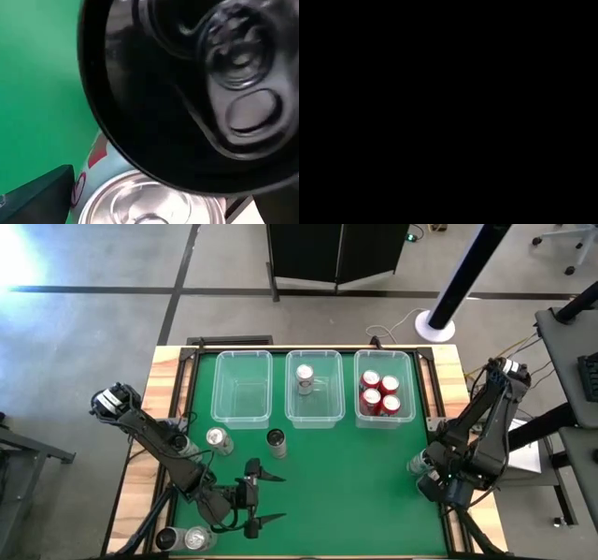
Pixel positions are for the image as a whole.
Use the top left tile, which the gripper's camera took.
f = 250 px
Q: how far are the fingertips from the silver-topped can at (149,220) in cm? Answer: 2.4
